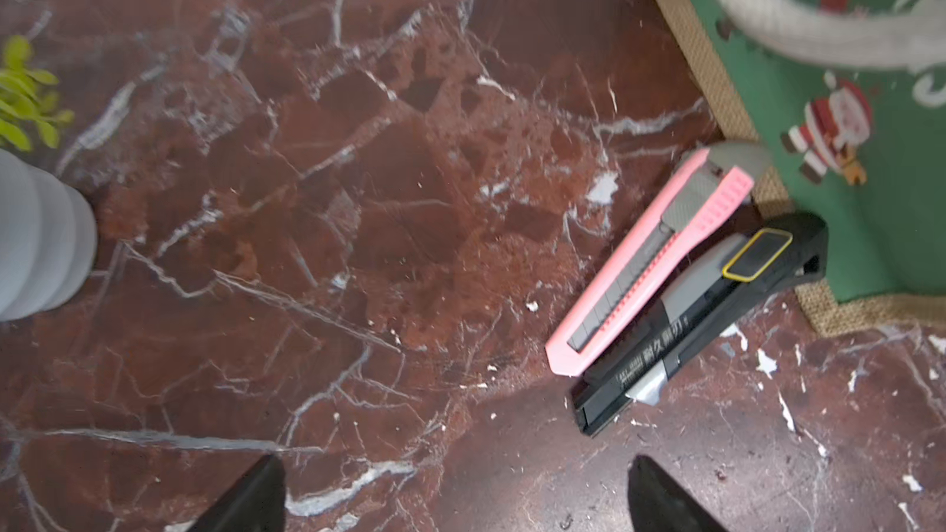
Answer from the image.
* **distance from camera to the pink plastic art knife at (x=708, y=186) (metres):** 0.215
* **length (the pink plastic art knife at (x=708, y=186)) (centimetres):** 15.7
